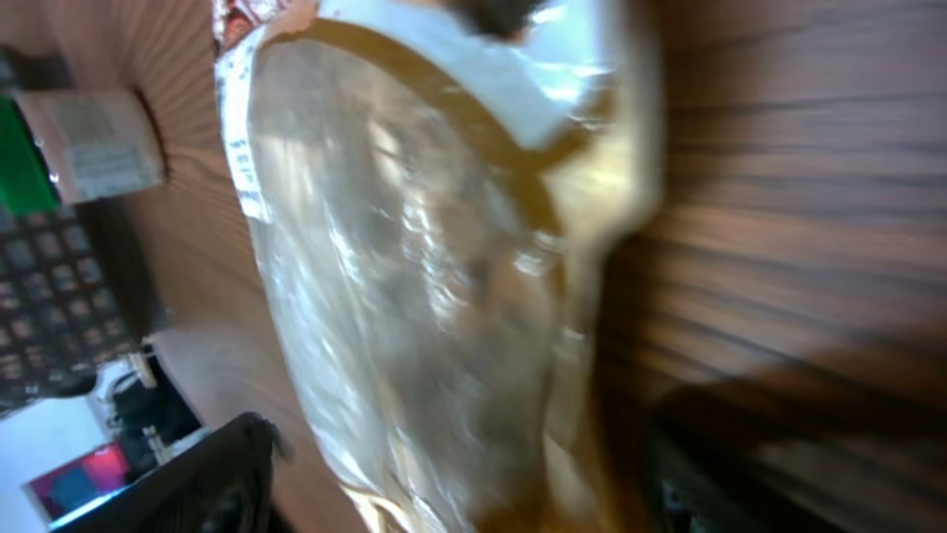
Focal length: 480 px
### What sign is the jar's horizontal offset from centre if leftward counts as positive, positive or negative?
positive

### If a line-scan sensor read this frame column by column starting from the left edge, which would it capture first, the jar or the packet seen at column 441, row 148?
the jar

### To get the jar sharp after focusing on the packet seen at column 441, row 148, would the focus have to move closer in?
no

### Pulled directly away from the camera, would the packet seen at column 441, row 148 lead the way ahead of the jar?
no

